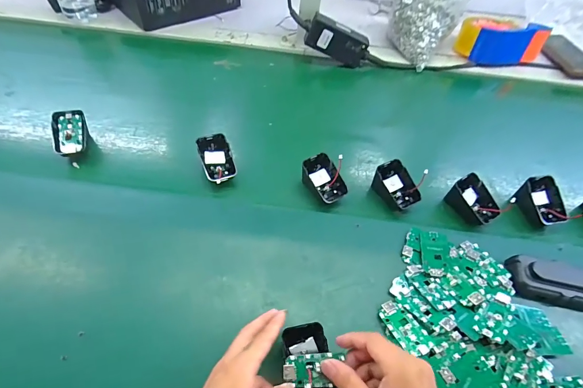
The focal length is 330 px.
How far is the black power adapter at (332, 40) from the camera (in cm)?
61.6
